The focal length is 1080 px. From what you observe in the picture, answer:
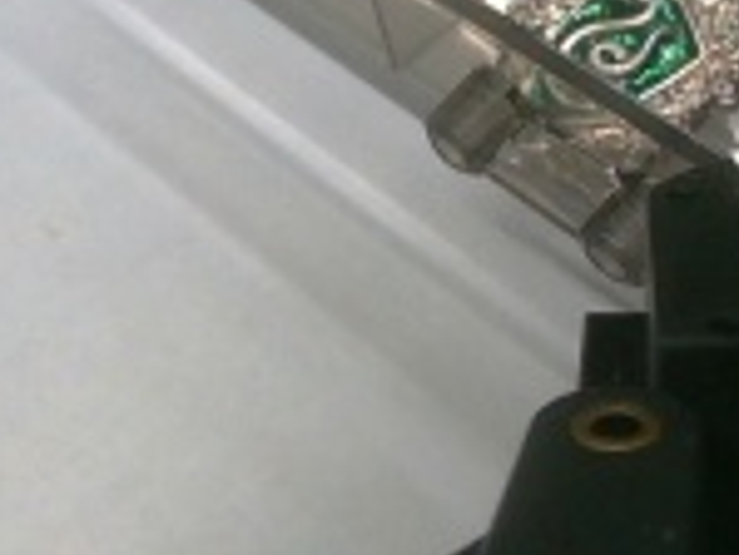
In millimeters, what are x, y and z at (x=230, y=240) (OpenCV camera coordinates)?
(-21, -6, 180)

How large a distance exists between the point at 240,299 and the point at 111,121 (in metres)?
0.044

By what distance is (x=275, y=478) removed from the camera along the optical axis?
0.159 m

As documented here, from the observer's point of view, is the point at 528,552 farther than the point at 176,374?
No

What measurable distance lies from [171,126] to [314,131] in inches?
0.95

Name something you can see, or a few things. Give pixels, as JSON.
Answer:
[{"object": "clear handle", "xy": [538, 141]}]

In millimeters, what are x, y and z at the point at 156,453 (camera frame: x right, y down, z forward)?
(-28, 24, 163)

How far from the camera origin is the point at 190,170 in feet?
0.619

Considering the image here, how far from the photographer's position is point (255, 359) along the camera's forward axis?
0.169 metres

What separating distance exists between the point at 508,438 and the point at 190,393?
4.6 centimetres

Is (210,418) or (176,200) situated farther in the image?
(176,200)

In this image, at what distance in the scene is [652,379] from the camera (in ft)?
0.250

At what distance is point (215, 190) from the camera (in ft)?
0.609

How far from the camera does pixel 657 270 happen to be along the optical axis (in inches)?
3.28

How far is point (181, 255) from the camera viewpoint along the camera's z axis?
0.180 metres

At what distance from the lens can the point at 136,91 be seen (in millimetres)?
199

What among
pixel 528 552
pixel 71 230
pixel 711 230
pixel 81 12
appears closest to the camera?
pixel 528 552
